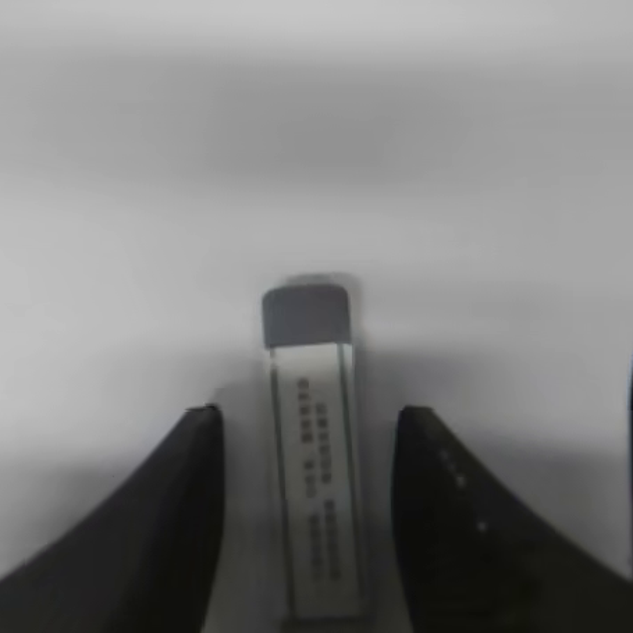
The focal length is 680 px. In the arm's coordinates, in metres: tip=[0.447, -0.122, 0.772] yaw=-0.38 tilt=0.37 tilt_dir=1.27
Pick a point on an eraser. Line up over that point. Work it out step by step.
Eraser: pixel (313, 452)
Where the gripper would land: (304, 454)
Gap right in the image ~ 0.002 m
Gap up in the image ~ 0.001 m
Image right, in the arm's axes = (cos(yaw), sin(yaw)) = (cos(-0.38), sin(-0.38)) = (0.929, -0.371)
Image up, in the arm's axes = (-sin(yaw), cos(yaw)) = (0.371, 0.929)
Move = gap right * image right + gap up * image up = 0.002 * (0.929, -0.371) + 0.001 * (0.371, 0.929) = (0.002, 0.000) m
Goal = tip + move = (0.447, -0.122) + (0.002, 0.000) = (0.449, -0.122) m
Length of the move = sqrt(0.002**2 + 0.000**2) = 0.002 m
Already lined up (within 0.02 m)? 0.002 < 0.02, so yes
